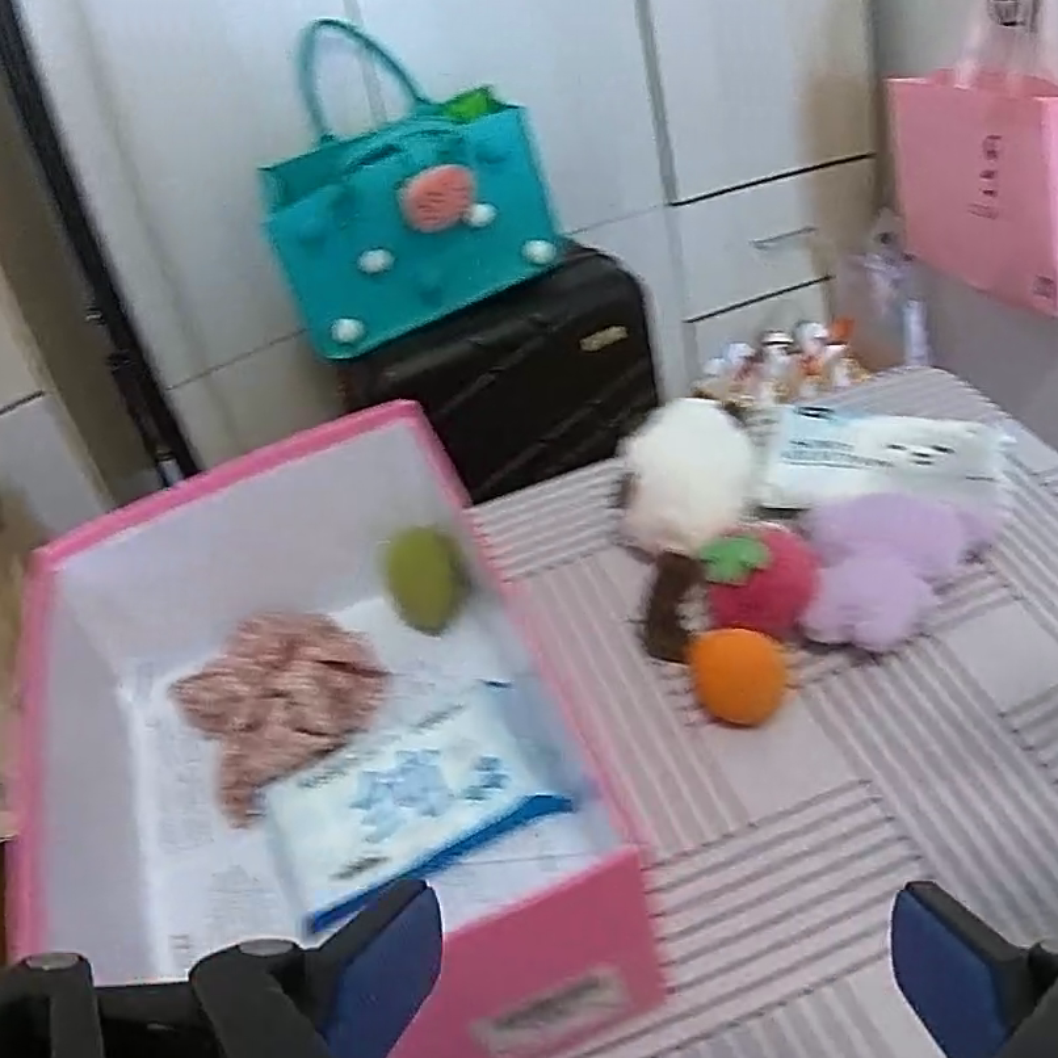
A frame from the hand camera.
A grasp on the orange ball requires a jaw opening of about 4.3 cm.
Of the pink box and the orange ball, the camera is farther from the orange ball.
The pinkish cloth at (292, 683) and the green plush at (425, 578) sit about 9.4 cm from each other.
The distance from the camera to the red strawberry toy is 43.3 cm.
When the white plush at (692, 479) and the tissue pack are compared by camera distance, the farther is the white plush.
